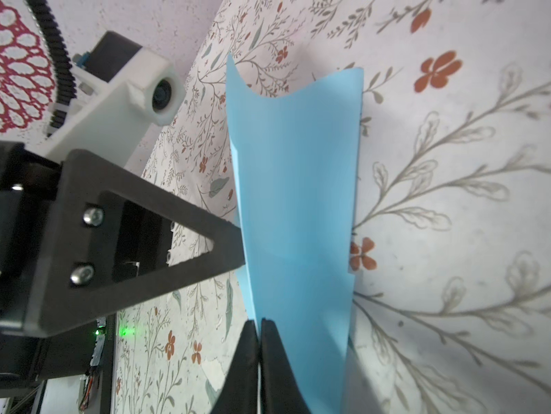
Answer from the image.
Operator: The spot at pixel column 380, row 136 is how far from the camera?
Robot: That's 0.112 metres.
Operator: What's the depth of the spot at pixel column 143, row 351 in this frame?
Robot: 0.232 metres from the camera.
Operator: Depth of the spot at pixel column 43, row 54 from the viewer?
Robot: The spot at pixel column 43, row 54 sits about 0.348 metres away.
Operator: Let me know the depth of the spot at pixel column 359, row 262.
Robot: Approximately 0.104 metres.
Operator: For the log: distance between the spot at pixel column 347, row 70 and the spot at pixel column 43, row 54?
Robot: Looks like 0.499 metres.
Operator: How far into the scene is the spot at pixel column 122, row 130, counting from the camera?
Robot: The camera is 0.133 metres from the spot at pixel column 122, row 130.
